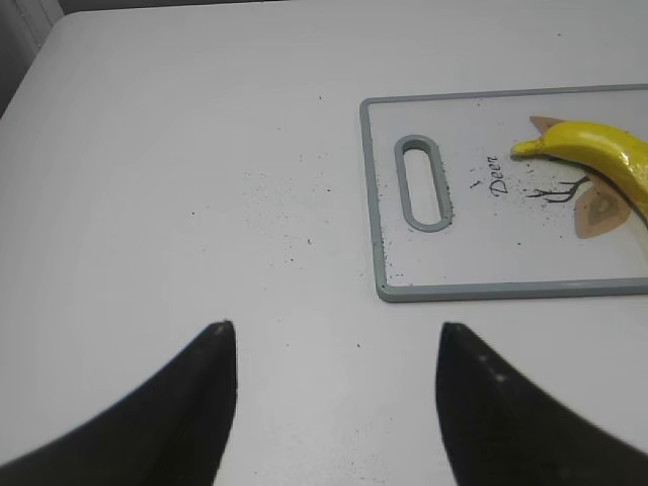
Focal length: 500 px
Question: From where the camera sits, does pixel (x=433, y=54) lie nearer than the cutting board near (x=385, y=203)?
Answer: no

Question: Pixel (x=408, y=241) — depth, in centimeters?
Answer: 39.7 centimeters

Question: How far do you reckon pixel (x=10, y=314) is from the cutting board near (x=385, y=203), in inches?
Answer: 12.0 inches

